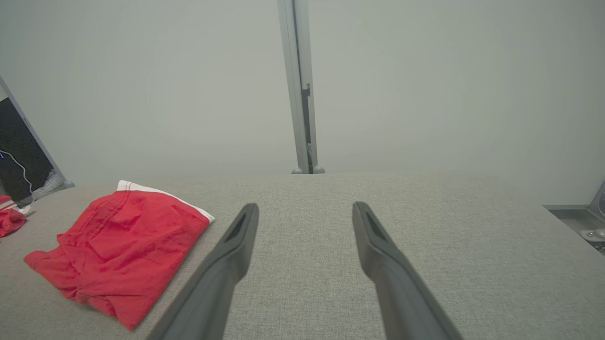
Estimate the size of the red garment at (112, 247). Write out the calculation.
Physical size: about 15.6 cm
Endpoints: (75, 300), (154, 188)
Size in the image = sqrt((154 - 75)^2 + (300 - 188)^2) = 137 px
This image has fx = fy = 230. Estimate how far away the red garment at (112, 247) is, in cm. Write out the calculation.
Depth = focal length * physical size / size in the image = 230 * 15.6 / 137 = 26.2 cm
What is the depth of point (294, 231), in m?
0.32
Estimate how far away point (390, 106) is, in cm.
67.4
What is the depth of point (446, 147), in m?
0.71
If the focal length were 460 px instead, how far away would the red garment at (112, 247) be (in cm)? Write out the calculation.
Depth = focal length * physical size / size in the image = 460 * 15.6 / 137 = 52.4 cm
